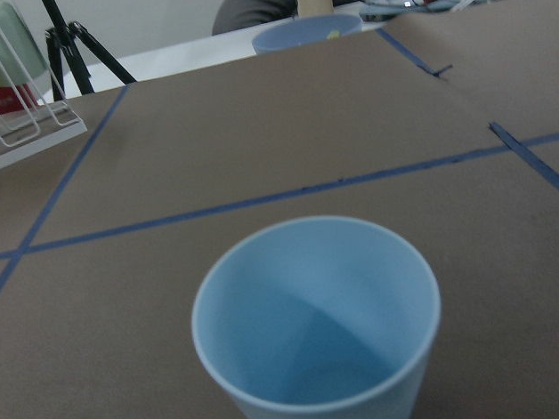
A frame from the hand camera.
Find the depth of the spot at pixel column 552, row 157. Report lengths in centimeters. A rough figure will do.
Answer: 30 centimeters
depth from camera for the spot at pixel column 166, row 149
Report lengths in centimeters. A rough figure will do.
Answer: 44 centimeters
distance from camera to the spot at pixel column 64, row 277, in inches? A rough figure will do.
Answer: 12 inches
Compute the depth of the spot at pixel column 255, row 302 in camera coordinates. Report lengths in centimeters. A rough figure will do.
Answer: 16 centimeters
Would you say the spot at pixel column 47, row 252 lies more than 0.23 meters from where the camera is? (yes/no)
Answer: yes
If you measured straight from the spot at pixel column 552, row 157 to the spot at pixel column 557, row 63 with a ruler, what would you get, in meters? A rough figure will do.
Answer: 0.18 meters
